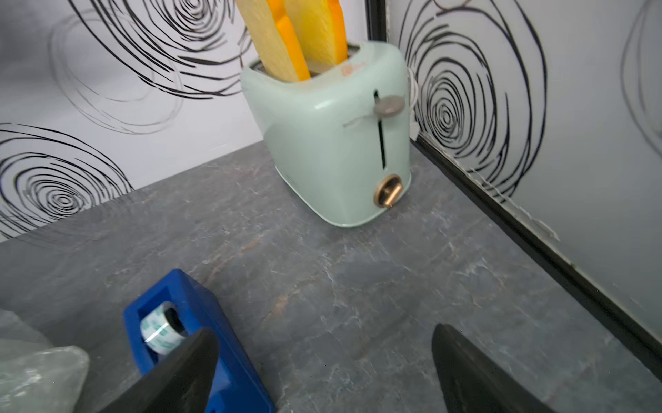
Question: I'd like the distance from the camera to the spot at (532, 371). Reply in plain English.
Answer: Roughly 6.8 inches.

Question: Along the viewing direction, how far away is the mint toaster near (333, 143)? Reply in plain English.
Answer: 8.0 inches.

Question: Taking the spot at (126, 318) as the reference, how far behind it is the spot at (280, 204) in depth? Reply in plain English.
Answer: The spot at (280, 204) is 5.7 inches farther back.

